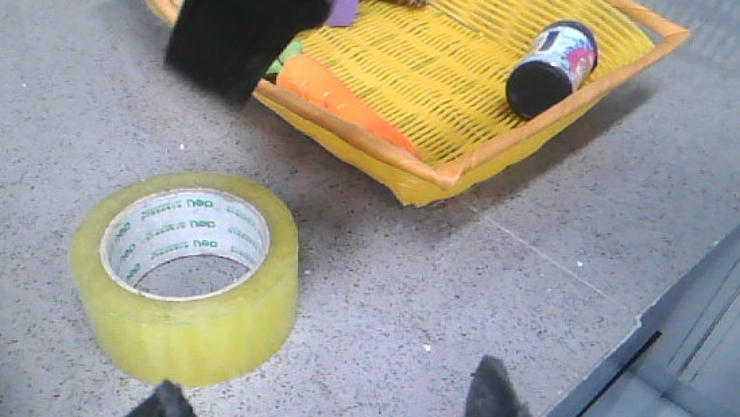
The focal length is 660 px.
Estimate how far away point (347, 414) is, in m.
0.32
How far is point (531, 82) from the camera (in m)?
0.47
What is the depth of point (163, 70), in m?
0.53
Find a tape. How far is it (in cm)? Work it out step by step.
Pixel: (197, 340)
Endpoints: (76, 279), (297, 279)
Size in the image = 297 - 76 = 221 px
Real size ≈ 10.3 cm
Distance from the camera = focal length * real size / size in the image = 660 * 10.3 / 221 = 30.8 cm
